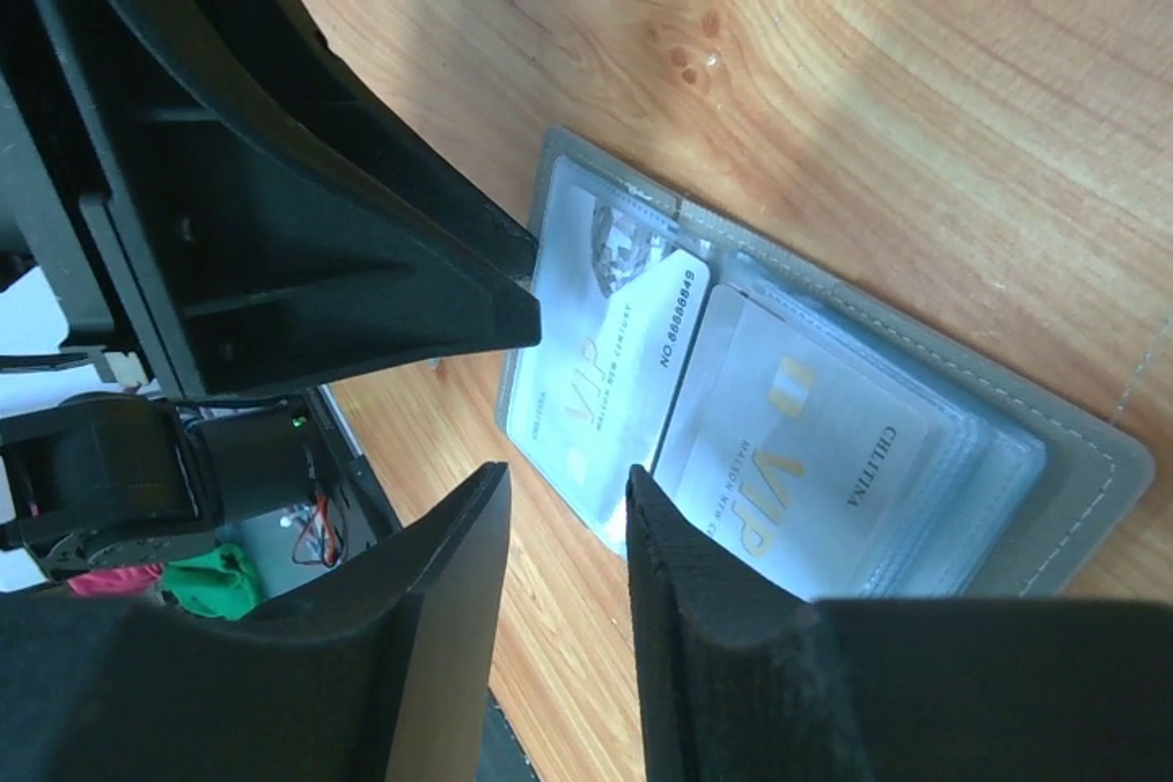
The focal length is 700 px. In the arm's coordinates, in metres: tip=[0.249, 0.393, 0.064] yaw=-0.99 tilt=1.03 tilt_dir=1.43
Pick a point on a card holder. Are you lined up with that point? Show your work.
Card holder: pixel (1010, 544)
Spot straight below the gripper: (671, 446)
Offset right in the image ≈ 0.075 m
Offset up in the image ≈ 0.002 m
Image right, in the arm's axes = (cos(yaw), sin(yaw)) = (cos(-0.99), sin(-0.99)) = (0.549, -0.836)
Image up, in the arm's axes = (-sin(yaw), cos(yaw)) = (0.836, 0.549)
Move = offset right * image right + offset up * image up = 0.075 * (0.549, -0.836) + 0.002 * (0.836, 0.549) = (0.043, -0.062) m
Goal = tip + move = (0.249, 0.393) + (0.043, -0.062) = (0.292, 0.331) m
Length of the move = sqrt(0.043^2 + (-0.062)^2) = 0.075 m
Lined up (within 0.02 m)? 0.075 >= 0.02, so no
